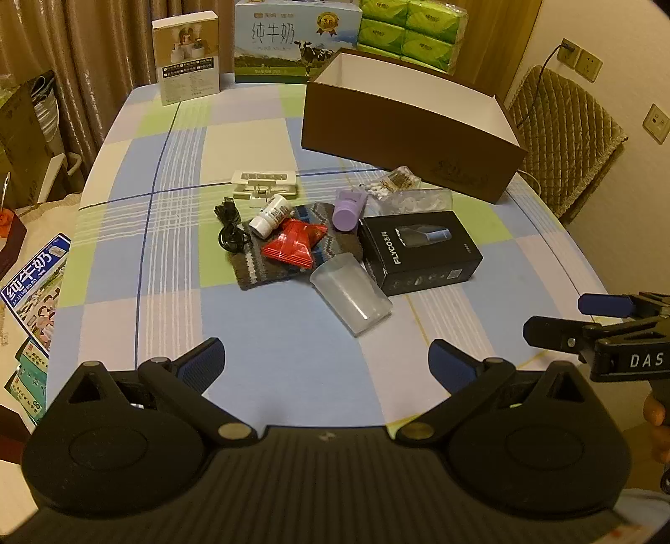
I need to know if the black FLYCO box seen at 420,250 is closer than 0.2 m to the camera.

No.

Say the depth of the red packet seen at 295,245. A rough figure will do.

Maybe 30 cm.

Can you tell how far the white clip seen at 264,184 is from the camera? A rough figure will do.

Its depth is about 38 cm.

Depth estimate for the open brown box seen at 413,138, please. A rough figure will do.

The open brown box seen at 413,138 sits about 42 cm away.

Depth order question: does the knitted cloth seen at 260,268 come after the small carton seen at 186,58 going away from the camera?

No.

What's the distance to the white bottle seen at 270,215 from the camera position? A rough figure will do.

Somewhere near 33 cm.

